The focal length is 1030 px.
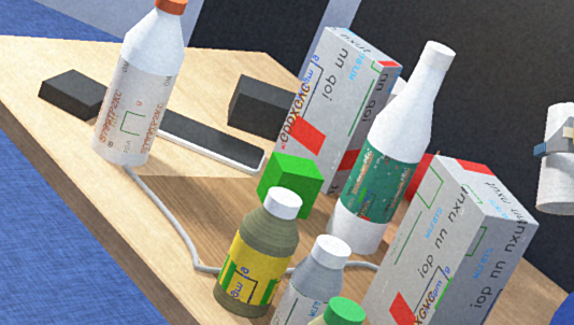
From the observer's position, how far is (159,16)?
100.8 centimetres

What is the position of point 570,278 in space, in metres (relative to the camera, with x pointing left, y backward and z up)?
(-0.383, -1.385, -0.156)

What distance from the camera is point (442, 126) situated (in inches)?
60.11

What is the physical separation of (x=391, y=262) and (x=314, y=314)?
13.1 cm

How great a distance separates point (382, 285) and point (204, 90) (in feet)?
1.50

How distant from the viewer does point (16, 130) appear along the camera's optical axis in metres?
1.07

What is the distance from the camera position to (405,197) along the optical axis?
123.8 cm

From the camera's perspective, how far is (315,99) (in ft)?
3.86

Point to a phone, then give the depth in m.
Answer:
[211, 142], 1.167 m

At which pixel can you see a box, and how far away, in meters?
(338,104), 1.156 meters

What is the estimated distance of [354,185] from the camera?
1.06 metres

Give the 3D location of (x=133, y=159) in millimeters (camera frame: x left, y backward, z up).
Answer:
(158, -1059, 3)

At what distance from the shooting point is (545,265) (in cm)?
141.1

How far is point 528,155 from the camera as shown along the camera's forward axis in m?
1.43

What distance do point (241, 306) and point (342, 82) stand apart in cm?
35.1
